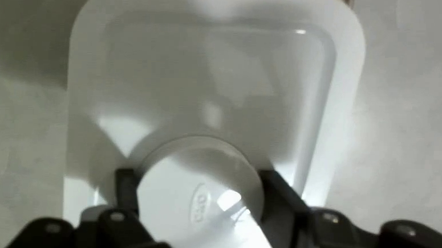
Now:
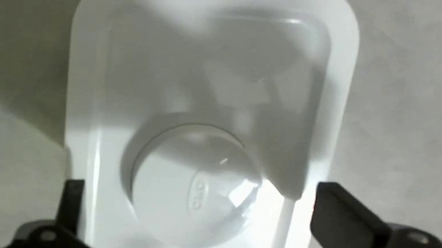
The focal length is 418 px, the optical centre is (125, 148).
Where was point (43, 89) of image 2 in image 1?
hidden
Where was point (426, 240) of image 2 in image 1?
on the gripper
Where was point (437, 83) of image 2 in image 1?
out of view
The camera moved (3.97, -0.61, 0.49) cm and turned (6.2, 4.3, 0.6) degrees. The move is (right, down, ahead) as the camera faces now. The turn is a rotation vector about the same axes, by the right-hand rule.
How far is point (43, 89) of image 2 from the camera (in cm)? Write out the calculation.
In image 1: hidden, so can't triangulate
Estimated depth: about 32.2 cm
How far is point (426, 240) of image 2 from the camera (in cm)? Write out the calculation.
In image 1: it moves with the camera, so can't triangulate
Estimated depth: about 11.5 cm
